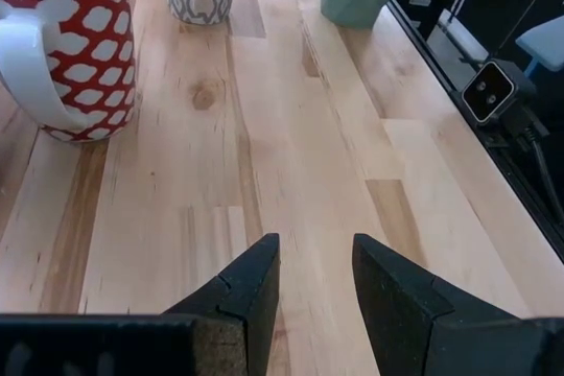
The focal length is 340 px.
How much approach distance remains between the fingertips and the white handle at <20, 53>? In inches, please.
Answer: 2.2
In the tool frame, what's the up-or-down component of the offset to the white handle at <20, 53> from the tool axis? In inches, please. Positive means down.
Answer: -2.4
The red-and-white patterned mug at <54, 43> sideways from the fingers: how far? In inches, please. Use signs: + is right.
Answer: -4.9
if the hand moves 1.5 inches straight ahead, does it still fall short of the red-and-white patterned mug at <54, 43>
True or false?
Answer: true
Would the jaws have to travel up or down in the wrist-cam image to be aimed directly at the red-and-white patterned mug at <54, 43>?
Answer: up
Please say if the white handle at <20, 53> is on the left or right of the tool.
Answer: left
